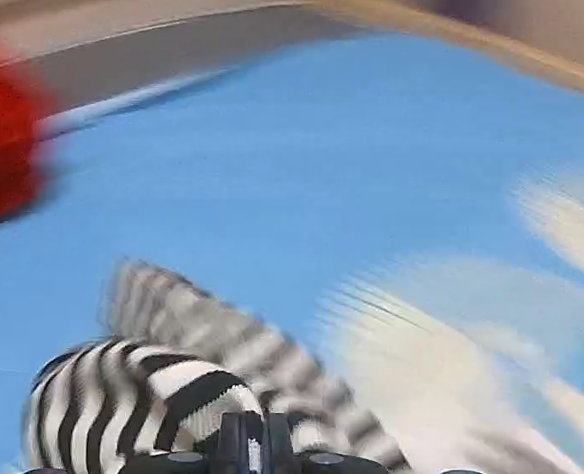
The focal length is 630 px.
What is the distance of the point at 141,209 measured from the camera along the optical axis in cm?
59.9

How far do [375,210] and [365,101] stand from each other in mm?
278

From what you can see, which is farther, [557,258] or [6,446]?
[557,258]

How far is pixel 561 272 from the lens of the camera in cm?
55.5

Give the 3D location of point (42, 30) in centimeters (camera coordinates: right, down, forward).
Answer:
(-43.4, -37.0, 100.7)

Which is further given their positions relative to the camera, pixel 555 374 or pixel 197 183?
pixel 197 183

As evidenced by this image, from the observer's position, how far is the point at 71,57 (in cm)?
95.5

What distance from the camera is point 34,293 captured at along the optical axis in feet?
1.60

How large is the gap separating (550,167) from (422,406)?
439 millimetres

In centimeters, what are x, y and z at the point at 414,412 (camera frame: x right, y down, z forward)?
(8.5, 11.9, 41.3)

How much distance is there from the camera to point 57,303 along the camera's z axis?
480 millimetres

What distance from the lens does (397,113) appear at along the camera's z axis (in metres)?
0.82

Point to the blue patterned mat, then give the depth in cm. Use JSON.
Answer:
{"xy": [274, 152], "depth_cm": 70.7}

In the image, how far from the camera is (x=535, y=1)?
1.34 m

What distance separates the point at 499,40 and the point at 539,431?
0.87m

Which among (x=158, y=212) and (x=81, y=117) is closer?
(x=158, y=212)

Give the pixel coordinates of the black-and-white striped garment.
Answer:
(139, 404)

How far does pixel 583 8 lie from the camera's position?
126.0cm

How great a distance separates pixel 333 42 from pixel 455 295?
2.193ft
